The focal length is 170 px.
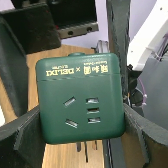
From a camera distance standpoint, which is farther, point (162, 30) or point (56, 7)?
point (162, 30)

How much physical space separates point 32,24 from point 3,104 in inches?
15.26

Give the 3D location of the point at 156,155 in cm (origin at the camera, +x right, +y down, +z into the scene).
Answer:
(2.7, 2.7, 6.3)

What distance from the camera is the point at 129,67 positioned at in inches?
17.88

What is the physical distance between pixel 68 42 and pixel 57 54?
0.390 feet

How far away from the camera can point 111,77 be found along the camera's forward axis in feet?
0.364

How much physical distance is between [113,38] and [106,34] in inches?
26.72

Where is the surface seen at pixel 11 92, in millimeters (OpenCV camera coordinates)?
(-55, 6, 130)

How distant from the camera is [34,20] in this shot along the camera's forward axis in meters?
0.155

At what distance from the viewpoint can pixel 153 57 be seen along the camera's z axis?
0.820m

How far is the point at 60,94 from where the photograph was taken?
0.109 m

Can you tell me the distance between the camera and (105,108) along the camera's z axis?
11.0cm

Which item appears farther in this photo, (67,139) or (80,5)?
(80,5)

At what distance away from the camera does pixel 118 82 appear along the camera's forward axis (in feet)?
0.368

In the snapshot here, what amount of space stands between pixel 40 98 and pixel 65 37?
95mm

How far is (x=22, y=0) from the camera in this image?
0.487ft
